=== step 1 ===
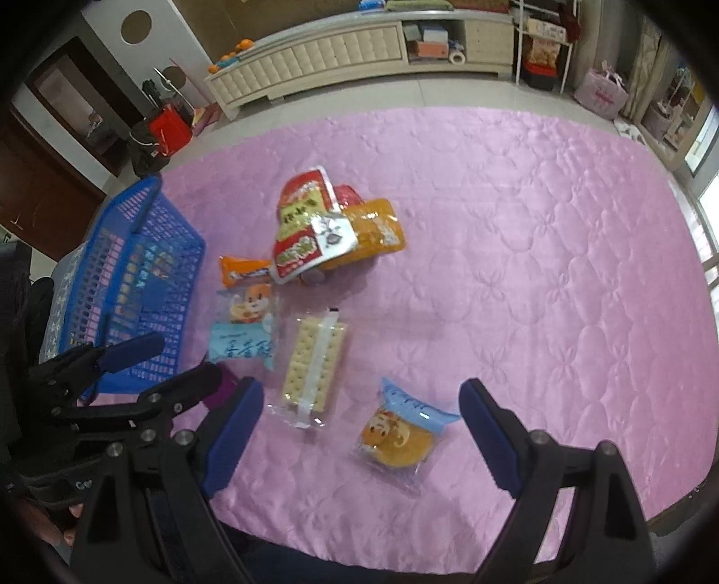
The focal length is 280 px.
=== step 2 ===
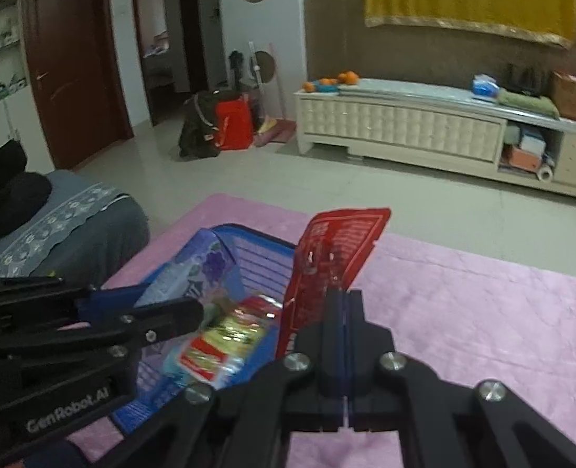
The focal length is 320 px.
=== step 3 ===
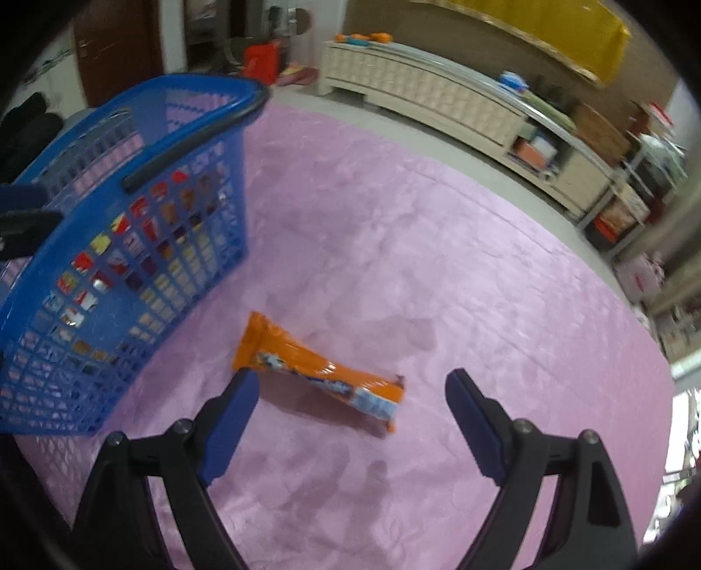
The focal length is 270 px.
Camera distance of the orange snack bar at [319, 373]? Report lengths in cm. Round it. 15
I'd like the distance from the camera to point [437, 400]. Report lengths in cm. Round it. 18
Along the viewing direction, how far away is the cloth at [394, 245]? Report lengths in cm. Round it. 24
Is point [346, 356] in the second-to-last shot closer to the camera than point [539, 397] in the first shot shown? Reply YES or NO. YES
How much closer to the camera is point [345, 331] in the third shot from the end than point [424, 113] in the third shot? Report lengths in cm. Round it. 88
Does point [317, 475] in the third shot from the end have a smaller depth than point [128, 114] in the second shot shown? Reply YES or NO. YES
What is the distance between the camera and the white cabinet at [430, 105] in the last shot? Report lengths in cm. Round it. 107
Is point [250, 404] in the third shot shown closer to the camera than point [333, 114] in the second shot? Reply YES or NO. YES
